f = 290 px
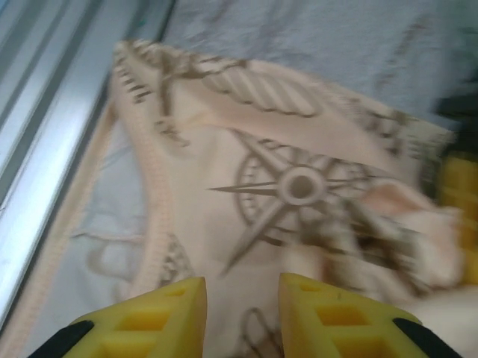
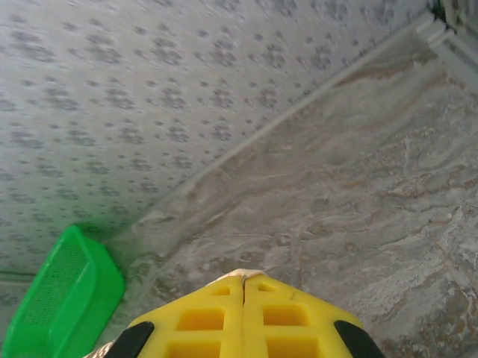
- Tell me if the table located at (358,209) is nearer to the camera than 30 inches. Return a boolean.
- True
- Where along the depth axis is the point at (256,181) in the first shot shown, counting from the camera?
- In camera coordinates, the point at (256,181) in the first shot shown has a depth of 6.6 inches.
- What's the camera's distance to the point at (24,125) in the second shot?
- In camera coordinates, the point at (24,125) in the second shot has a depth of 18.8 inches.
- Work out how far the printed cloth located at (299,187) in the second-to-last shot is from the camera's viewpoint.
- The camera sees the printed cloth located at (299,187) in the second-to-last shot at a depth of 6.3 inches.
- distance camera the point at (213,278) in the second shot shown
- The point at (213,278) in the second shot shown has a depth from the camera of 20.6 inches.
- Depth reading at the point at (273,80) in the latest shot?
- Judging by eye, the point at (273,80) in the latest shot is 20.2 inches from the camera.
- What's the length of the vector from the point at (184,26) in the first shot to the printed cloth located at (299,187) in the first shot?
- The distance separating the point at (184,26) in the first shot and the printed cloth located at (299,187) in the first shot is roughly 5.6 inches.
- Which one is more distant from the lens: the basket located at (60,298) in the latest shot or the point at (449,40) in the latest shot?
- Measured from the camera, the farther of the basket located at (60,298) in the latest shot and the point at (449,40) in the latest shot is the basket located at (60,298) in the latest shot.
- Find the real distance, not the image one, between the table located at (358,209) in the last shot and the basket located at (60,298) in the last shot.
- The Euclidean distance from the table located at (358,209) in the last shot to the basket located at (60,298) in the last shot measures 31.6 inches.
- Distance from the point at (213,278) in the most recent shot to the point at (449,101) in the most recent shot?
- The point at (449,101) in the most recent shot and the point at (213,278) in the most recent shot are 17.8 inches apart.
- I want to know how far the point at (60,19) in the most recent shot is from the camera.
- Seen from the camera, the point at (60,19) in the most recent shot lies at a depth of 14.4 inches.
